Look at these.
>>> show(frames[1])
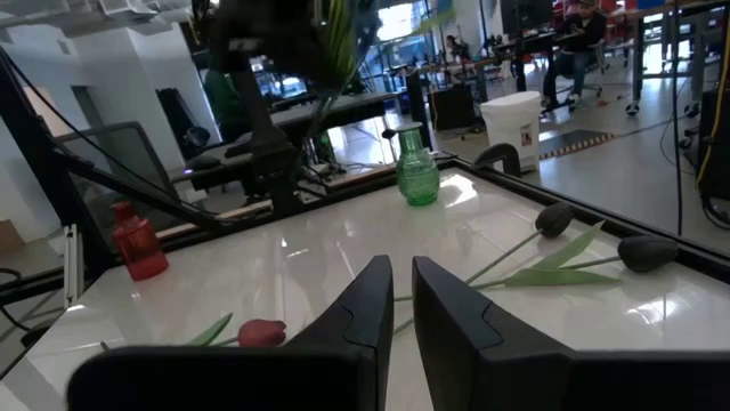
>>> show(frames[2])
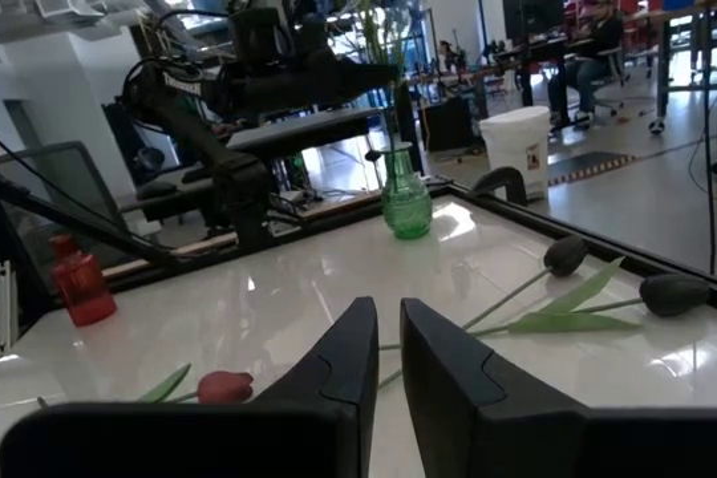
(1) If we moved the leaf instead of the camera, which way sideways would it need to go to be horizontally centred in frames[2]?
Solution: Left.
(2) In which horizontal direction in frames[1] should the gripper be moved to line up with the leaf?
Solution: Right.
